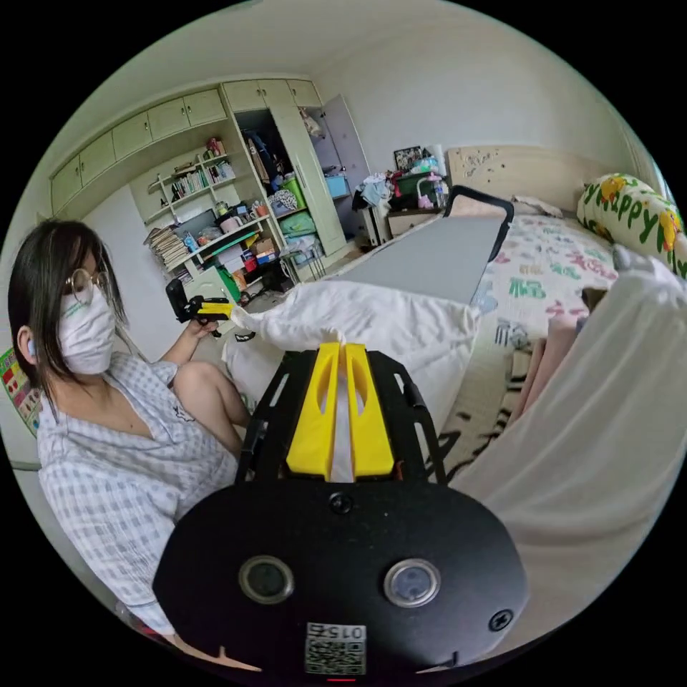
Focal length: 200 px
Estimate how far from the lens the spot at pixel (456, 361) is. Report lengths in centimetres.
32 cm
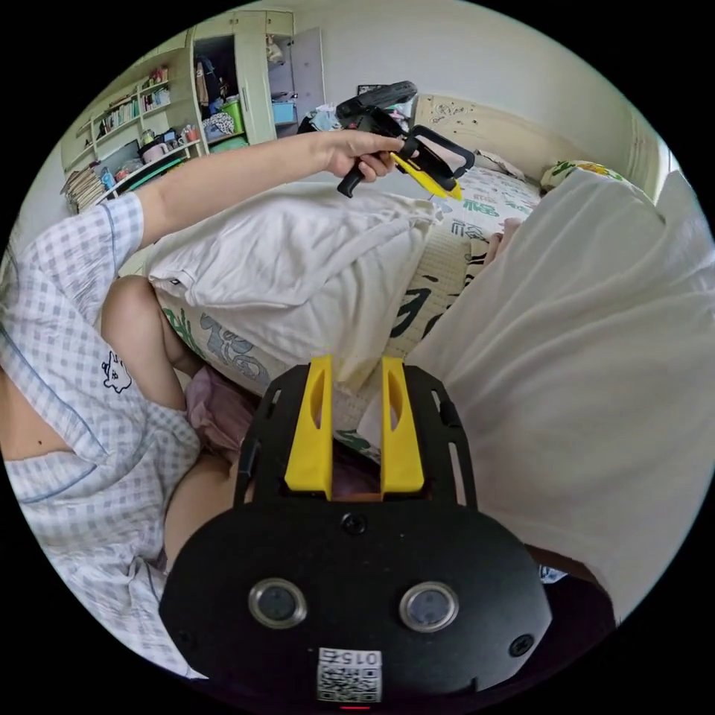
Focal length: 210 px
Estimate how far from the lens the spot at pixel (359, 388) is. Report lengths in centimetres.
23 cm
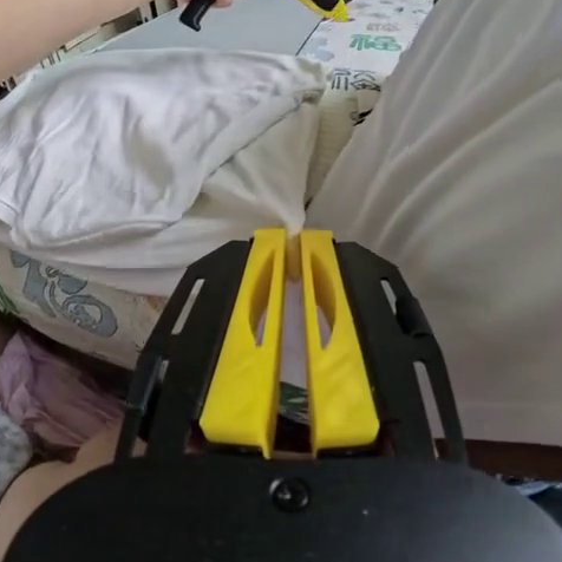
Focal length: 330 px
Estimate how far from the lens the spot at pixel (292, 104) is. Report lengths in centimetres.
43 cm
